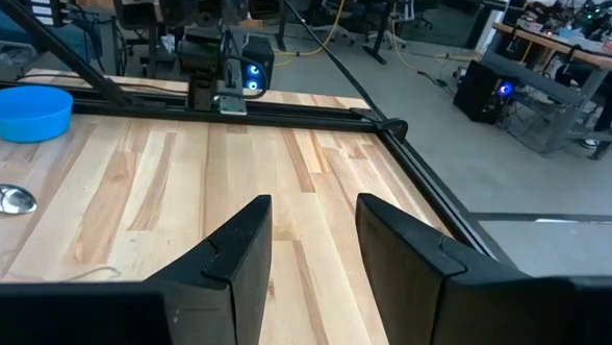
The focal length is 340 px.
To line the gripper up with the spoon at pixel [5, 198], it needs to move 34.6 centimeters left.
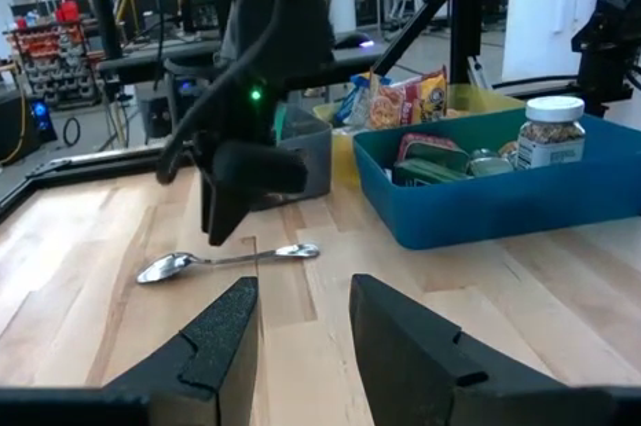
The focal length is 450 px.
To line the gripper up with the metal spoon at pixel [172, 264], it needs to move 10.2 centimeters left.
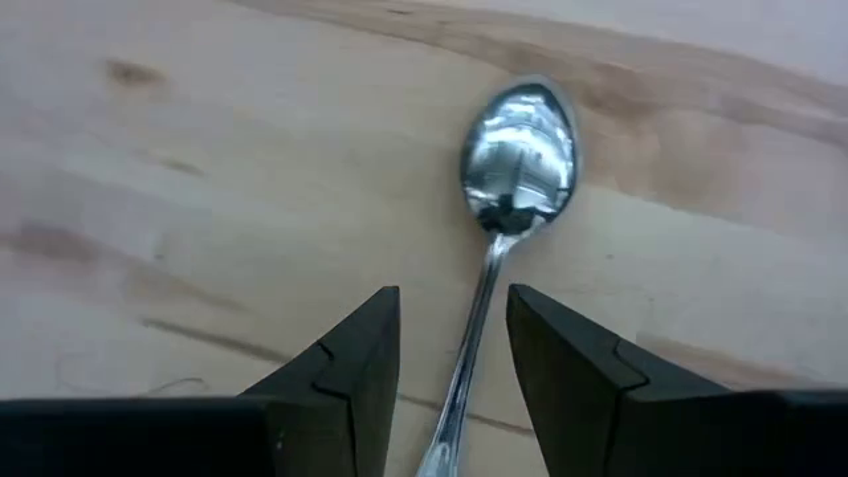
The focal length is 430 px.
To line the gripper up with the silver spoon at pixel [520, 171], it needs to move 2.2 centimeters right.
